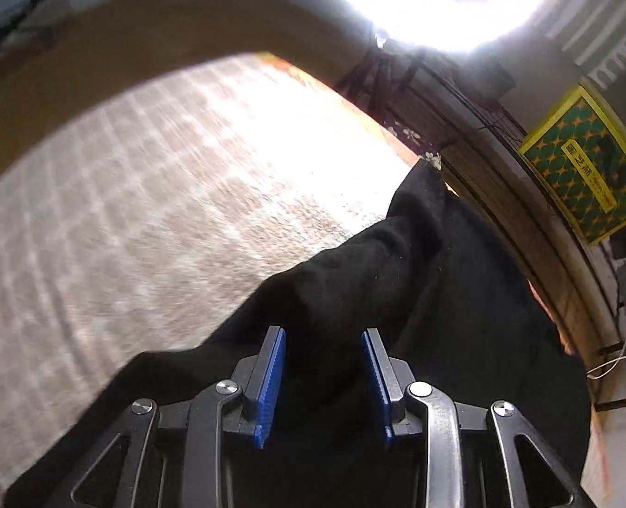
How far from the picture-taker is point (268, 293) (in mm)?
141

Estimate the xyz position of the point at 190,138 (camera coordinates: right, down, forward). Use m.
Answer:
(-0.106, -0.099, 0.216)

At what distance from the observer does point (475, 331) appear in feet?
0.606

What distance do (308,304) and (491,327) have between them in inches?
6.29

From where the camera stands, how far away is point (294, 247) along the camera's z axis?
0.194m

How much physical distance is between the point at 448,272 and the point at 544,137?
1.922 ft

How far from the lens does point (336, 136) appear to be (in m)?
0.254

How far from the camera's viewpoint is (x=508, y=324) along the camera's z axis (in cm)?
20.1

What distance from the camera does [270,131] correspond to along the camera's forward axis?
240mm

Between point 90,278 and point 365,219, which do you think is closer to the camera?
point 90,278

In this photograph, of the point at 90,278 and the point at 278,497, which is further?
the point at 90,278

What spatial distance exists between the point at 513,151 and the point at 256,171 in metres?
0.675

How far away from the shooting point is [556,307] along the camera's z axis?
680 millimetres

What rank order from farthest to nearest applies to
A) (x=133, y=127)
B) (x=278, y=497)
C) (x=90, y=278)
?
(x=133, y=127), (x=90, y=278), (x=278, y=497)

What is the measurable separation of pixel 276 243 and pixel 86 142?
21.1 centimetres

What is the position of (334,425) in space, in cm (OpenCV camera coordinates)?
(1.0, 8.5, 12.3)

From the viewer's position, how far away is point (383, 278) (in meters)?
0.159

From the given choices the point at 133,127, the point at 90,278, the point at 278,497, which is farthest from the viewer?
the point at 133,127

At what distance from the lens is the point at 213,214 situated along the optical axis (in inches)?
7.52

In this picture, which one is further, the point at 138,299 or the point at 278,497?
the point at 138,299

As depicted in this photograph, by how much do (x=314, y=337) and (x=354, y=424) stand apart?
5.1 centimetres

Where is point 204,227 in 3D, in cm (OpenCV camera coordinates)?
(-7.4, -1.8, 18.5)

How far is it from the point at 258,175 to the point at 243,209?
0.034m
